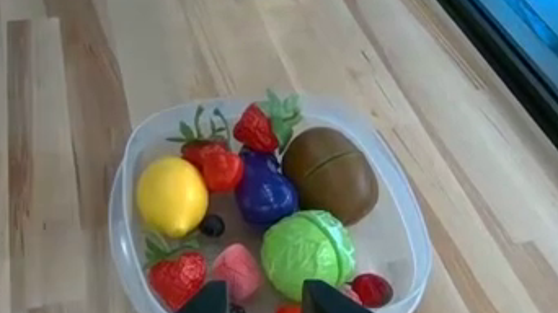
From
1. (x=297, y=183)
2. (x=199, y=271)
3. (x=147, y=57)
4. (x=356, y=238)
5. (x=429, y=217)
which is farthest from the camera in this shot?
(x=147, y=57)

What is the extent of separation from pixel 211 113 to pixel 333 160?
0.374 feet

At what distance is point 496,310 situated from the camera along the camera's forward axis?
0.33 meters

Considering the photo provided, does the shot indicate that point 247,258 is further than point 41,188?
No

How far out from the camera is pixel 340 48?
49.5 centimetres

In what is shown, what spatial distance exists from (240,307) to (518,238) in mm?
200

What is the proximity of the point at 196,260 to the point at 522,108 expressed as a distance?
32.3cm

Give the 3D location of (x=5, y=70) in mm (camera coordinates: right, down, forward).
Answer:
(-217, -68, 407)

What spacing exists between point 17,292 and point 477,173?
32.9cm

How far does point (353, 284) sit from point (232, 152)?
0.12 m

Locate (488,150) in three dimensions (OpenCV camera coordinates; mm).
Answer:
(160, -3, 431)

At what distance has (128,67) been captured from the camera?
1.417 feet

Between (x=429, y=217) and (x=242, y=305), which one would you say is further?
(x=429, y=217)

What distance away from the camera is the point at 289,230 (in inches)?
11.65

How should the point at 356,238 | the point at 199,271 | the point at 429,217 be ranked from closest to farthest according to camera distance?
1. the point at 199,271
2. the point at 356,238
3. the point at 429,217

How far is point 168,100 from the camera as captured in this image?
0.41 meters

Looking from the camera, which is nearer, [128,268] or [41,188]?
[128,268]

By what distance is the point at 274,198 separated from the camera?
1.023 ft

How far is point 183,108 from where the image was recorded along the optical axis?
0.40m

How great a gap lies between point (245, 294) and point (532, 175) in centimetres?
24.9

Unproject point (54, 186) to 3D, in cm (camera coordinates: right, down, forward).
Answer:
(-15.0, 2.0, 34.0)

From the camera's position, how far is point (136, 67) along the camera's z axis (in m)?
0.43

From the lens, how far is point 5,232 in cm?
31.0
